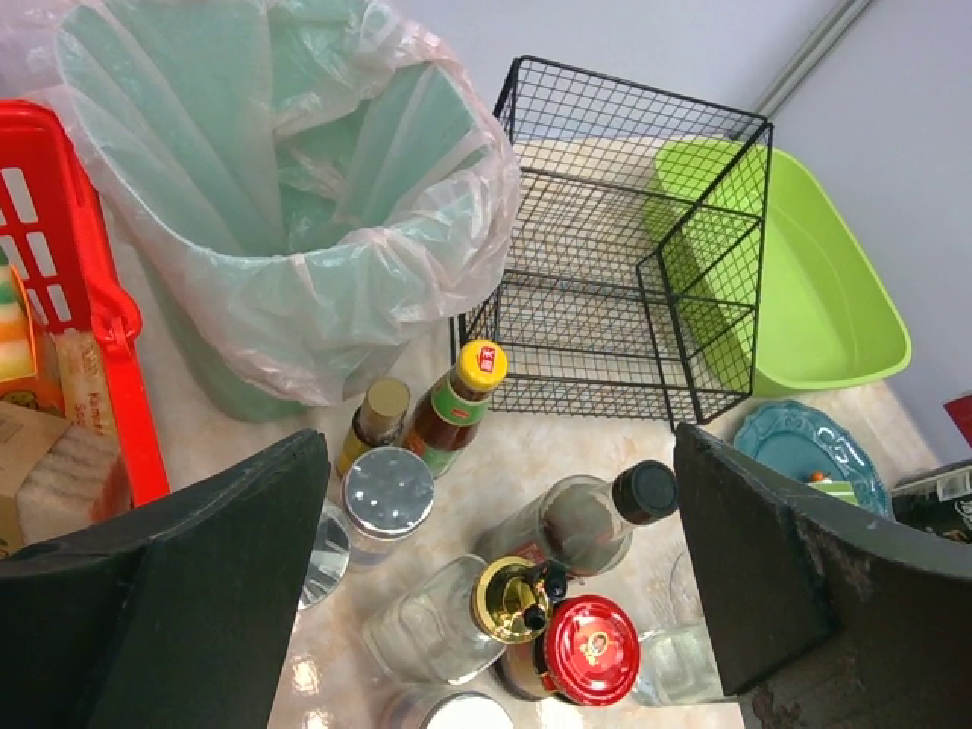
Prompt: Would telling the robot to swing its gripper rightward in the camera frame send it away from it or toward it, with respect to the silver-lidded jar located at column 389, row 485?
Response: Away from it.

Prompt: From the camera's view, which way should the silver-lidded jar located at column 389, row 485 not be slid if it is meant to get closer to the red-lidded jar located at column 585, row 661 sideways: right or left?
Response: Left.

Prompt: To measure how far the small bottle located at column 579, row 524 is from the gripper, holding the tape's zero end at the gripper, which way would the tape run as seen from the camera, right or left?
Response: Right.

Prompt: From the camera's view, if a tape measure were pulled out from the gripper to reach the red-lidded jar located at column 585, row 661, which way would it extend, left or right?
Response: Right.

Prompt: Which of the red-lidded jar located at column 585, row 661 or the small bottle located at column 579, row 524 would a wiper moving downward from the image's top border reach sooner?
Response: The small bottle.

